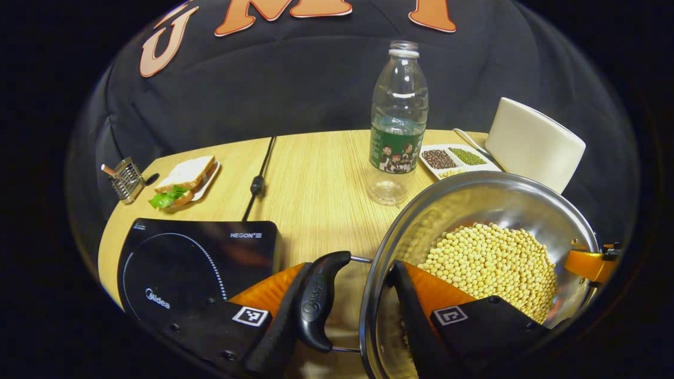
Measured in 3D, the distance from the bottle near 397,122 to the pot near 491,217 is 0.18 meters.
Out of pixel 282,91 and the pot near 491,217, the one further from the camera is pixel 282,91.
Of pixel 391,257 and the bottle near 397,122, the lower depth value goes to pixel 391,257.
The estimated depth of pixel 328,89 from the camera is 0.39 meters.
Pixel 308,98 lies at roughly 0.41 meters from the camera.
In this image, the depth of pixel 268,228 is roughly 0.17 meters.
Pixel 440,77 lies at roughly 0.31 meters from the camera.
